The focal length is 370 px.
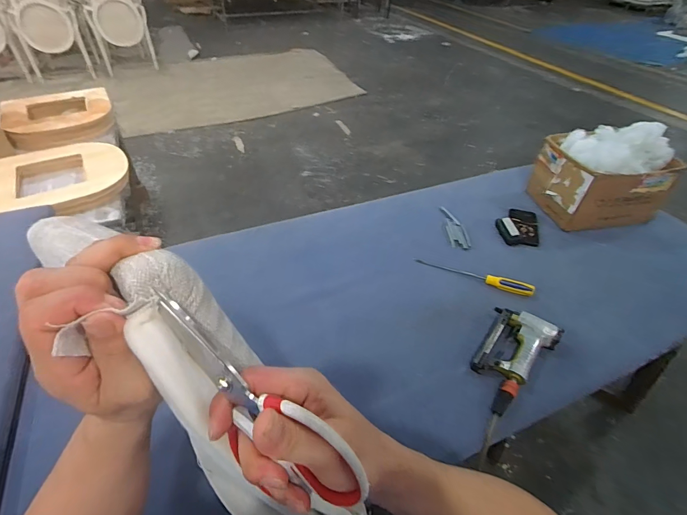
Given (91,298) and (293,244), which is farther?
(293,244)

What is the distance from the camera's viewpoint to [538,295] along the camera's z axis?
1196 mm

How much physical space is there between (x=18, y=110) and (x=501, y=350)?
7.154ft

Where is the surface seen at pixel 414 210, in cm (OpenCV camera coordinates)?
(21.8, -14.4, 113.1)

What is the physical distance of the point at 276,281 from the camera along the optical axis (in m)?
0.913

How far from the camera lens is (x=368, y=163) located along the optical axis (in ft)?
8.237

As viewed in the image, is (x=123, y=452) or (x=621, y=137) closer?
(x=123, y=452)

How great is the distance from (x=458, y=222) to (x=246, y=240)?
0.616m

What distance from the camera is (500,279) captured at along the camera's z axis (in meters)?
0.914

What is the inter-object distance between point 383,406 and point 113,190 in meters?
1.199

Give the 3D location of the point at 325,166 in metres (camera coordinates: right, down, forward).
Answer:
(-0.123, -0.636, 2.571)

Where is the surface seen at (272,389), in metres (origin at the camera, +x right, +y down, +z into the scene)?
(-0.051, 0.095, 0.264)

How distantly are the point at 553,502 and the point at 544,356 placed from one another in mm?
532

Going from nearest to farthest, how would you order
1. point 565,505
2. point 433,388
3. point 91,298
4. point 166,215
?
point 91,298
point 433,388
point 565,505
point 166,215

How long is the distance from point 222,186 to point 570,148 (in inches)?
83.52

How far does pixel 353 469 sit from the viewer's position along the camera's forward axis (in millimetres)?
230

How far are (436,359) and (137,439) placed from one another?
21.48 inches

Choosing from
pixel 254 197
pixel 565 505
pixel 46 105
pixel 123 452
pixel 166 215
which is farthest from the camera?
pixel 254 197

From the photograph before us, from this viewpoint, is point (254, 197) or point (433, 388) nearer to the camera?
point (433, 388)

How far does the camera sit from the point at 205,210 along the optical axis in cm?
241.2

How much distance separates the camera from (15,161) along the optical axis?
142.0cm

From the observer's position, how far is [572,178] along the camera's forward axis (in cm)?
100.5

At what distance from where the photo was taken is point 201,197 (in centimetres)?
247.2
